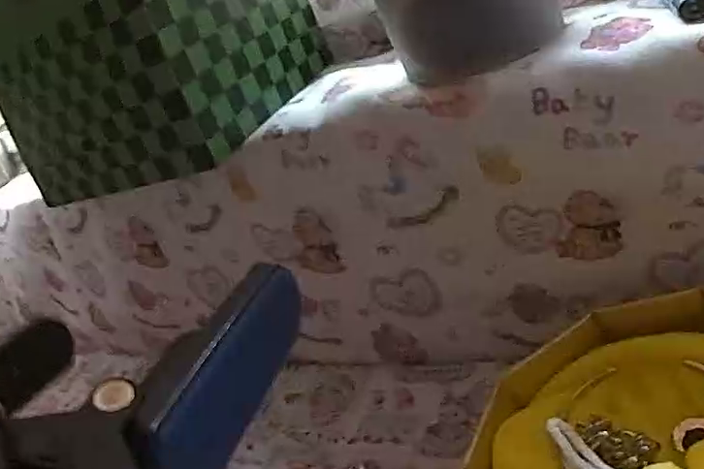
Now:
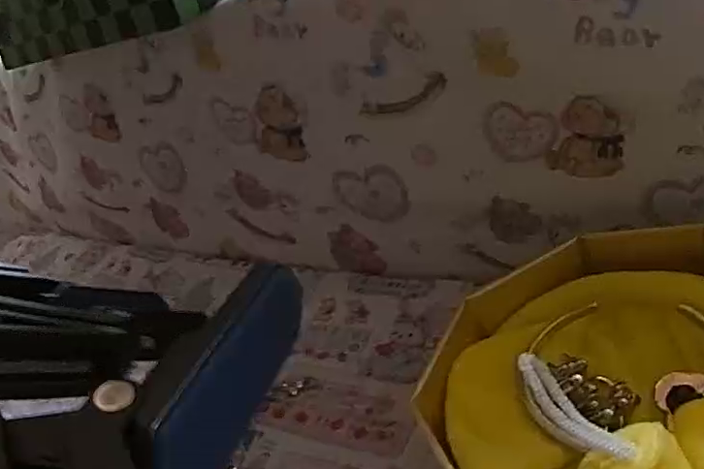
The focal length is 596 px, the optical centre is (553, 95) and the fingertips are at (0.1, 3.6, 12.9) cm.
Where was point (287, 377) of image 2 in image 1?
[350, 461]
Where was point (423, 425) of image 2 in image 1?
out of view
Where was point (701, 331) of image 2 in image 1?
out of view
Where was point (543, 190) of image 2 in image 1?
[557, 275]
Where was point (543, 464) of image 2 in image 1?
out of view
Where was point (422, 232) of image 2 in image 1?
[456, 322]
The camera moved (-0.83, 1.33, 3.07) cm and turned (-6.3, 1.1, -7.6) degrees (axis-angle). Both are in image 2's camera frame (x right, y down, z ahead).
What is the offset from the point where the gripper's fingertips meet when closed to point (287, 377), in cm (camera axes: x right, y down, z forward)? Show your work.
Match in image 1: (350, 461)
Lens distortion: too large to triangulate
Depth by eye ≈ 21.1 cm
Right of the camera ≈ -11.1 cm
Down from the camera ≈ 11.8 cm
From the fingertips = (right, down, depth) - fingertips = (-11.1, 11.8, 21.1) - (0.1, 3.6, 12.9) = (-11.2, 8.2, 8.2) cm
Between the fingers? no
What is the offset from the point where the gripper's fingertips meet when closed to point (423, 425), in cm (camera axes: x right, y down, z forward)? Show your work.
Match in image 1: out of view, so can't triangulate
Depth by eye ≈ 14.5 cm
Right of the camera ≈ -3.6 cm
Down from the camera ≈ 9.2 cm
From the fingertips = (right, down, depth) - fingertips = (-3.6, 9.2, 14.5) - (0.1, 3.6, 12.9) = (-3.7, 5.6, 1.6) cm
Between the fingers? no
